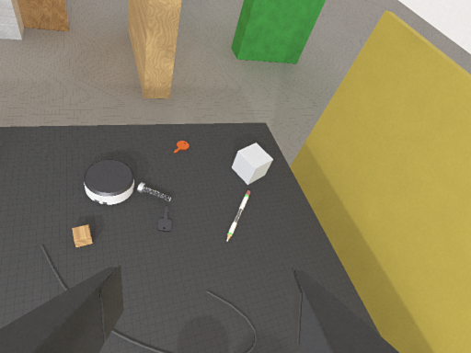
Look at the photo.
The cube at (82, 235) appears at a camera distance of 47.0 centimetres.
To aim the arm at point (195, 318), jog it 5.3 centimetres to the left and 24.4 centimetres down.
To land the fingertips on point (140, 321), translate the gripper 13.1 centimetres to the left, 23.3 centimetres down and 29.4 centimetres forward.
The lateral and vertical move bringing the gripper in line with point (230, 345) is 0.1 centimetres to the right and 27.6 centimetres down.
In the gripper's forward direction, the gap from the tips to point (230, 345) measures 29.8 centimetres.
